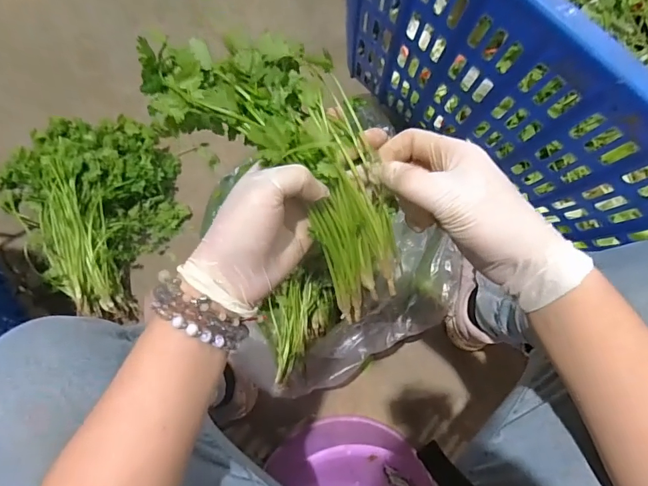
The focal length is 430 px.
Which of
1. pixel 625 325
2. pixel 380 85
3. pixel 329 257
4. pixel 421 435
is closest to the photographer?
pixel 625 325

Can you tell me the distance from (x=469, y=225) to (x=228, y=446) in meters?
0.29

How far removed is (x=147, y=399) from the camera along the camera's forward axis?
0.26 metres

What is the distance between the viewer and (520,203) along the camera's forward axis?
283 millimetres

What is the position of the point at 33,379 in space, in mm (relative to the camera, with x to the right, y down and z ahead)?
(-195, 91, 291)

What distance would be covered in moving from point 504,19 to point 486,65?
0.06 m

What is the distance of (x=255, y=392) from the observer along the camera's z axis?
73.2cm

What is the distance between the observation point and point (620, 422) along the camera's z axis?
28.3 centimetres

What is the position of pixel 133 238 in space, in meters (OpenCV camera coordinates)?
(-0.331, -0.008, 0.754)

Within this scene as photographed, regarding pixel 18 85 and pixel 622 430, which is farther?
pixel 18 85

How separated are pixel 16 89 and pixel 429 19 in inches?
32.10

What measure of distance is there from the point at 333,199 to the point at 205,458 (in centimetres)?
23.6

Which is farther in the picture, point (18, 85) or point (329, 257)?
point (18, 85)

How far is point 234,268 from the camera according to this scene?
285 mm

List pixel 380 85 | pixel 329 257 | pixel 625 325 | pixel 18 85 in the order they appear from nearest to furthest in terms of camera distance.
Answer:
pixel 625 325
pixel 329 257
pixel 380 85
pixel 18 85

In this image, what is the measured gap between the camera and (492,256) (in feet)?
0.93

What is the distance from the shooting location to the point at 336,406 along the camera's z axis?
752 millimetres

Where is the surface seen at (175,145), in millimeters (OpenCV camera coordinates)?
(-277, -182, 809)

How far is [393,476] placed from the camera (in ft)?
1.86

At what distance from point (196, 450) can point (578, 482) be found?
0.30 metres

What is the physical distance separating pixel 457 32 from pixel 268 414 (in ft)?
2.08

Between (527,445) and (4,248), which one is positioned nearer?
(527,445)

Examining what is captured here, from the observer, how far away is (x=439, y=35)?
17.24 inches
